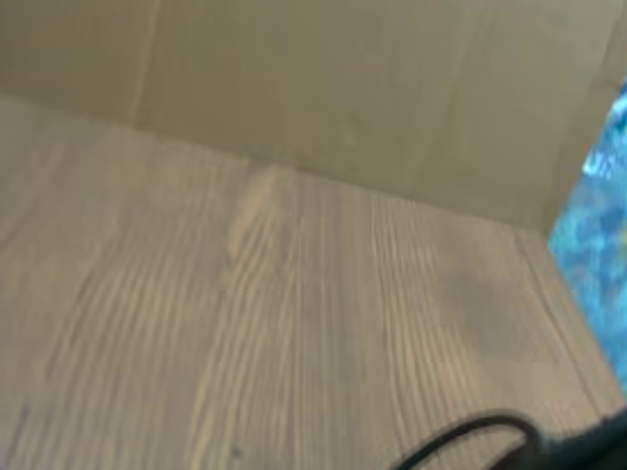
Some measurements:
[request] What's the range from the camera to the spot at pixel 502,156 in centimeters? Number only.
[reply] 99.0
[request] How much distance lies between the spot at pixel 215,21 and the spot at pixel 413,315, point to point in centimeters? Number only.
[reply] 43.2
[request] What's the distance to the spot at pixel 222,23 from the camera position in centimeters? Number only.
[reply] 90.6
